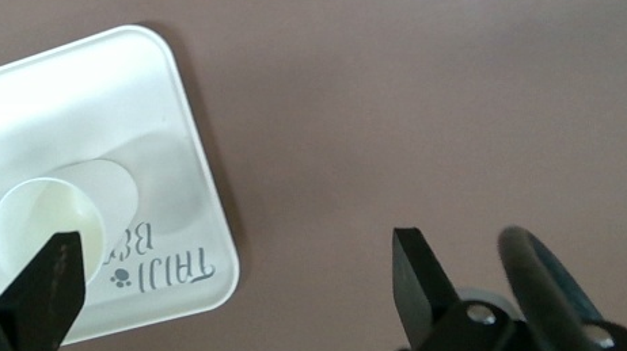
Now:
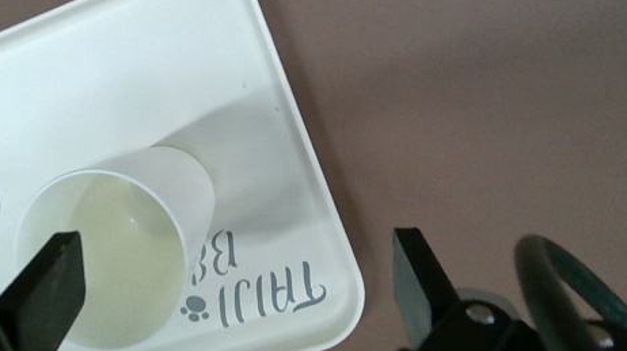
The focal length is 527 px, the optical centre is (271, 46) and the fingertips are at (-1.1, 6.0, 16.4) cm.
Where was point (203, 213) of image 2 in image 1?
[125, 209]
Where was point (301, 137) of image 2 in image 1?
[200, 160]
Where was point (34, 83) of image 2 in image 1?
[12, 108]
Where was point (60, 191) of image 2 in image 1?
[24, 191]
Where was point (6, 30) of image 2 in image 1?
out of view
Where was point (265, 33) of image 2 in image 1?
[178, 85]
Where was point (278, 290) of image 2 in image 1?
[181, 267]
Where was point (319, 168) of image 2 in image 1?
[212, 182]
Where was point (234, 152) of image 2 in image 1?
[153, 165]
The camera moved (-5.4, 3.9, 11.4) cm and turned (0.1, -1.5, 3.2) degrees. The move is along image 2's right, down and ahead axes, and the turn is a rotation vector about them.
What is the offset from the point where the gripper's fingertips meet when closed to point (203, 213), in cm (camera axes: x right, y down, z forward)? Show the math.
In image 1: (125, 209)
Lens distortion: small
Without the rotation = (125, 209) rotated by (-0.1, 1.5, -3.2) degrees = (149, 216)
Parallax in x = 149 − 203 = -54 px
Pixels from centre = 149 − 271 = -122 px
Depth = (focal length × move right − pixels from centre × move ahead) / parallax = (527 × (-5.4) − (-122) × 11.4) / (-54) = (-2845.8 − (-1390.8)) / (-54) = -1455 / (-54) = 26.9 cm
Right of the camera = (x − centre x) × depth / focal length = (203 − 271) × 26.9 / 527 = -3.5 cm
Down from the camera = (y − centre y) × depth / focal length = (213 − 46) × 26.9 / 527 = 8.5 cm
From the fingertips = (right, down, depth) − fingertips = (-3.5, 8.5, 26.9) − (-1.1, 6.0, 16.4) = (-2.4, 2.5, 10.5) cm
Between the fingers? no
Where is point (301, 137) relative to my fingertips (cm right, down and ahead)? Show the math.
In image 1: (200, 160)
Lens distortion: small
Without the rotation = (200, 160) rotated by (-0.1, 1.5, -3.2) degrees = (220, 164)
Parallax in x = 220 − 301 = -81 px
Pixels from centre = 220 − 271 = -51 px
Depth = (focal length × move right − pixels from centre × move ahead) / parallax = (527 × (-5.4) − (-51) × 11.4) / (-81) = (-2845.8 − (-581.4)) / (-81) = -2264.4 / (-81) = 28.0 cm
Right of the camera = (x − centre x) × depth / focal length = (301 − 271) × 28.0 / 527 = 1.6 cm
Down from the camera = (y − centre y) × depth / focal length = (137 − 46) × 28.0 / 527 = 4.8 cm
From the fingertips = (right, down, depth) − fingertips = (1.6, 4.8, 28.0) − (-1.1, 6.0, 16.4) = (2.7, -1.2, 11.6) cm
Between the fingers? no
